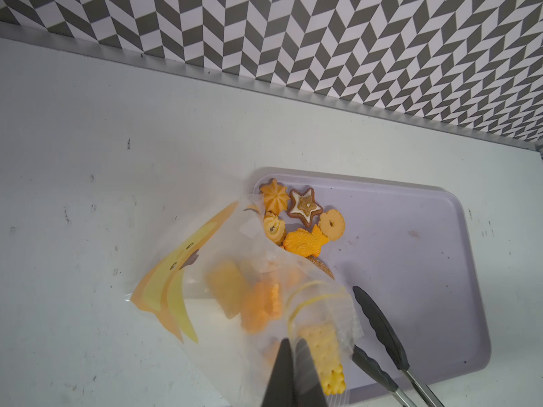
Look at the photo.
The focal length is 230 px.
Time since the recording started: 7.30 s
Need to know the nearer one: the lilac tray at (414, 264) or the surface at (370, 393). Answer in a sentence.
=> Of the lilac tray at (414, 264) and the surface at (370, 393), the camera is closer to the surface at (370, 393).
How far off is the surface at (128, 386) from whoever took this picture? Answer in a sentence.
=> The depth of the surface at (128, 386) is 21.9 cm.
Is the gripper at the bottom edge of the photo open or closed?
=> Closed or nearly closed
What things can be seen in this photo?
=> I can see a tray, several cookies and crackers, a see-through plastic bag, a pair of tongs, a pale tabletop, a patterned surface and the gripper.
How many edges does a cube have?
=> Twelve edges
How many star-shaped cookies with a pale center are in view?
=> There is one star-shaped cookie with a pale center.
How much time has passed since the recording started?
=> 7.30 seconds have passed since the recording started.
